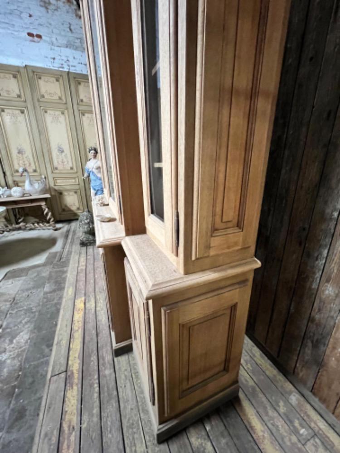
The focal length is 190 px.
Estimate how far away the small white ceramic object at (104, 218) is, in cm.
128.4
